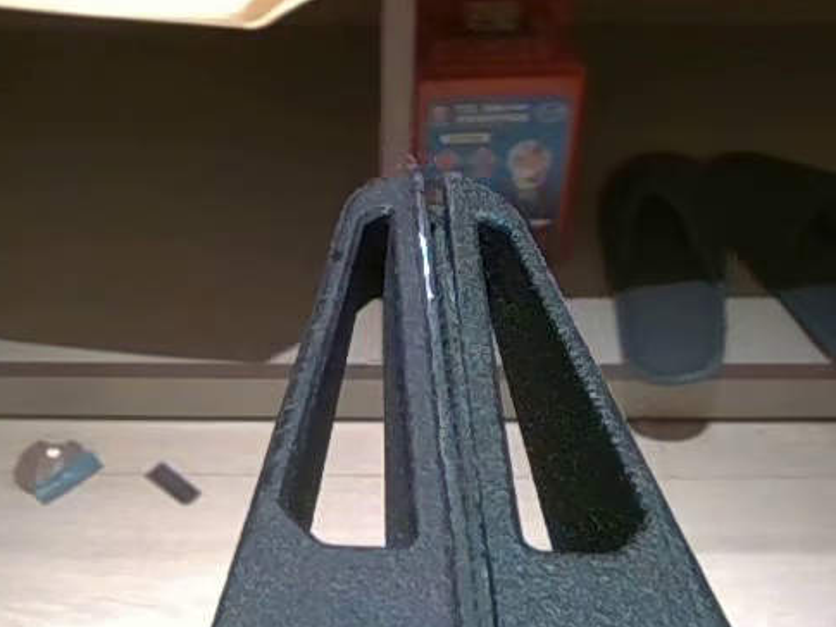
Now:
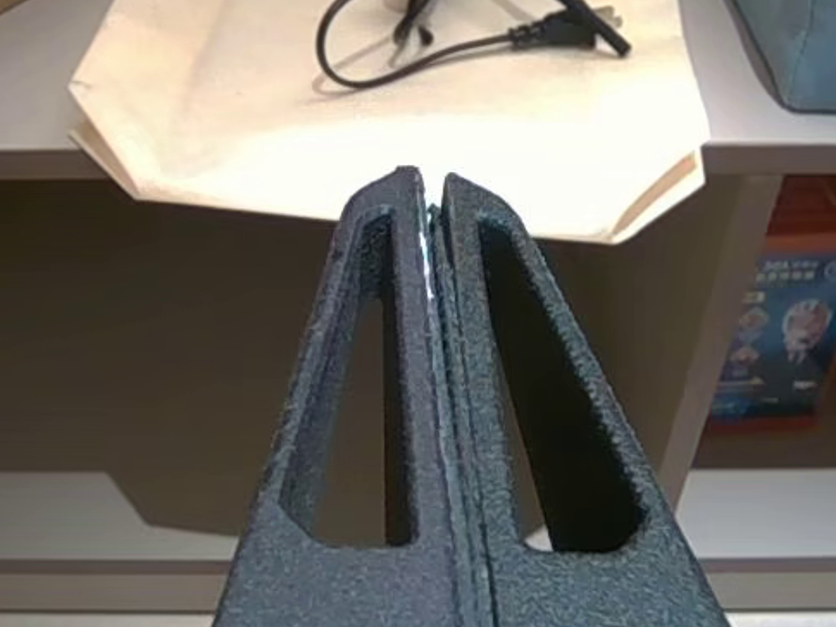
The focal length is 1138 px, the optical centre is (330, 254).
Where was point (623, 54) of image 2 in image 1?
out of view
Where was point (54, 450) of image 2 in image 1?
out of view
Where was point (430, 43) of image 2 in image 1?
out of view
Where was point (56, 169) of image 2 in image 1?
out of view
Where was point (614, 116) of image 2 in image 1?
out of view
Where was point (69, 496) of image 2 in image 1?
out of view
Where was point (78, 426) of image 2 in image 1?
out of view
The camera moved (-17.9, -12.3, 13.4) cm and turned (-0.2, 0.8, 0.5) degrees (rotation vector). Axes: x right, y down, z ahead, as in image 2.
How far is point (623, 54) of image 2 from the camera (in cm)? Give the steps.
Match in image 1: out of view, so can't triangulate
Depth by eye ≈ 57.3 cm
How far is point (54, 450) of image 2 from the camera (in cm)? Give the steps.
Match in image 1: out of view, so can't triangulate
Depth by eye ≈ 84.0 cm
